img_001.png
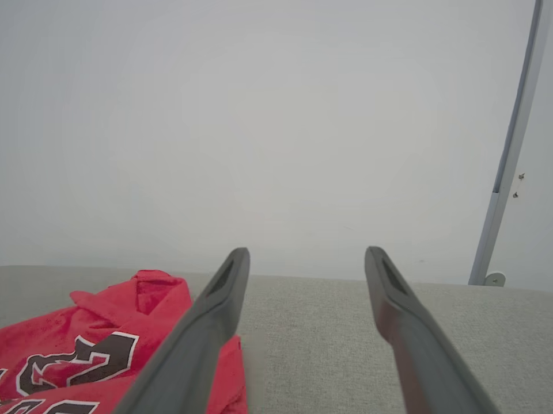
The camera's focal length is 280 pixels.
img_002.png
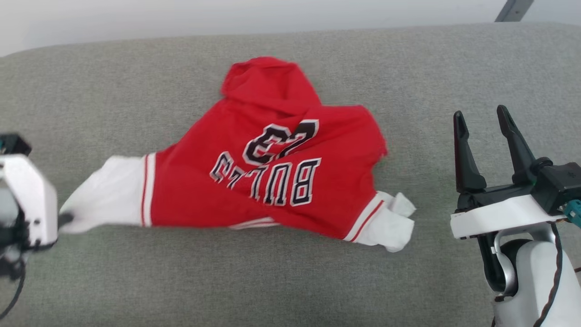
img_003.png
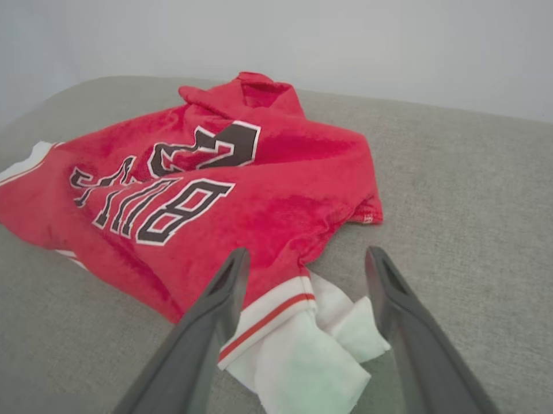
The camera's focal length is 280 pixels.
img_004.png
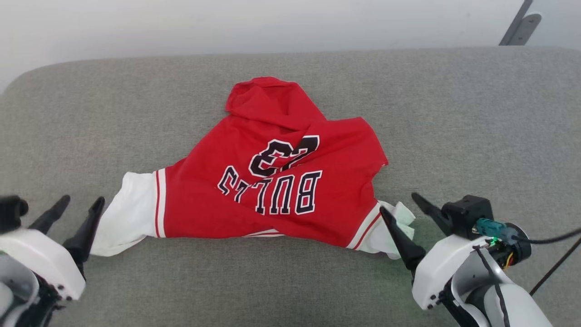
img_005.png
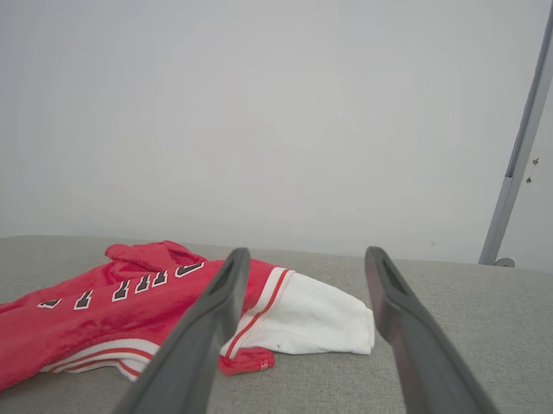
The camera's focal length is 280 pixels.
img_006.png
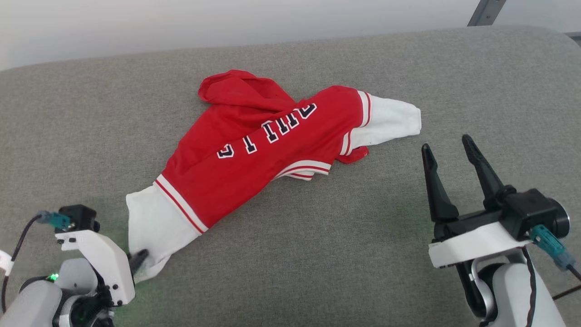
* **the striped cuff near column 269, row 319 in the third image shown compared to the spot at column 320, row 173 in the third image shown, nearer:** the striped cuff near column 269, row 319 in the third image shown
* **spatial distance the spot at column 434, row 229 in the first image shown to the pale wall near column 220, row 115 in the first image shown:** 0.449 metres
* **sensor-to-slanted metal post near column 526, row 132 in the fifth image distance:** 0.490 metres
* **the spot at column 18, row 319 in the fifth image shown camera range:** 0.256 metres
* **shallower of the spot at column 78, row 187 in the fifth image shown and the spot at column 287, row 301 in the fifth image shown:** the spot at column 287, row 301 in the fifth image shown
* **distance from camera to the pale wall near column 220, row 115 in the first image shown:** 0.511 metres
